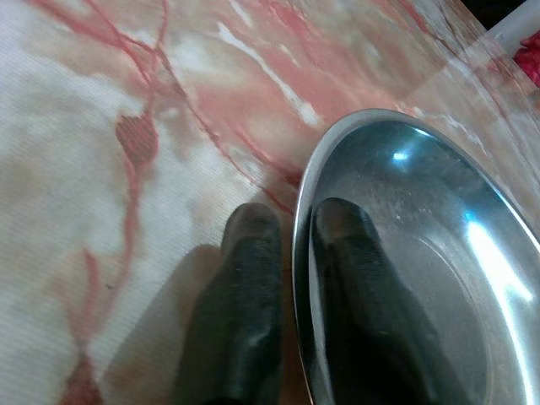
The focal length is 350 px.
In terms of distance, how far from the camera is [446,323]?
0.168 m

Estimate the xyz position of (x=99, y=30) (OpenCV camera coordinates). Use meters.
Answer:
(-0.068, -0.068, 0.131)

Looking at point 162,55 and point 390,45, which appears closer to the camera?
point 162,55

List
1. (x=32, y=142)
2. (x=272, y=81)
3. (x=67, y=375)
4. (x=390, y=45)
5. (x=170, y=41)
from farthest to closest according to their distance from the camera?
(x=390, y=45) > (x=272, y=81) > (x=170, y=41) > (x=32, y=142) > (x=67, y=375)

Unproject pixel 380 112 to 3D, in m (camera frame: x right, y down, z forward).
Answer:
(0.052, -0.045, 0.166)

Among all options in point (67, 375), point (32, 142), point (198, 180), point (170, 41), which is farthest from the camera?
point (170, 41)

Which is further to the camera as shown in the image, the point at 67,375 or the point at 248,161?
the point at 248,161

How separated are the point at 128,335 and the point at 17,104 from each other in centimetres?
7.6

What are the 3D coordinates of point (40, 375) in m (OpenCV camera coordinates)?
(-0.052, 0.038, 0.076)

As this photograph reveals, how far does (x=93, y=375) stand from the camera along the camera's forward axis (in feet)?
0.266

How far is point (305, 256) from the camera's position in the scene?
0.099 meters

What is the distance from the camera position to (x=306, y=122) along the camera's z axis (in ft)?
0.586

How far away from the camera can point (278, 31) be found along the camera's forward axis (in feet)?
0.674

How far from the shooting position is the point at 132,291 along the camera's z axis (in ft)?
0.311

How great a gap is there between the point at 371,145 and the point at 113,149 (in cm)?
11.7

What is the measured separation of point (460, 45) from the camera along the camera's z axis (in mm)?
471

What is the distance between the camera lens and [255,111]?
0.160 meters

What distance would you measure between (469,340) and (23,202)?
0.648 ft

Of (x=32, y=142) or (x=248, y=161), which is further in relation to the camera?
(x=248, y=161)

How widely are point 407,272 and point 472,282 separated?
55 mm

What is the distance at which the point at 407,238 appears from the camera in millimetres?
178

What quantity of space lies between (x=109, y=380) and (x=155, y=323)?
1.7 centimetres

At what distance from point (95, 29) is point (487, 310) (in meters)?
0.234
